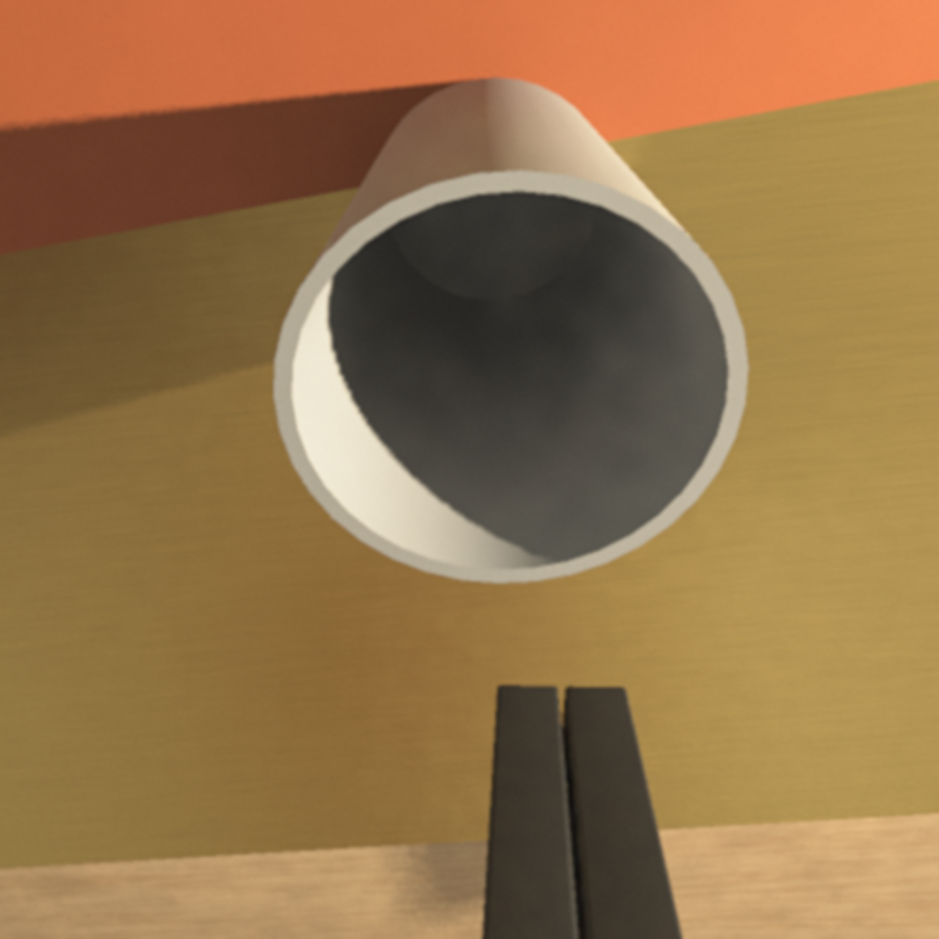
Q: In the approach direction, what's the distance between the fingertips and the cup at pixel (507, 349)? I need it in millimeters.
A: Approximately 138 millimeters.
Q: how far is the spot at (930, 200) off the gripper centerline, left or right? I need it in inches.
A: Maybe 3.7 inches right.
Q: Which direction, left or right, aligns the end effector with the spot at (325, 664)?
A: The answer is left.
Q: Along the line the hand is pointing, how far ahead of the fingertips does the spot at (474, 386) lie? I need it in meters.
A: The spot at (474, 386): 0.124 meters.
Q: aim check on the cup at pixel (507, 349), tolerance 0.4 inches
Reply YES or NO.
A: NO
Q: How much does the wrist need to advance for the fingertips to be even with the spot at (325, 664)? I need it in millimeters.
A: Something like 163 millimeters.
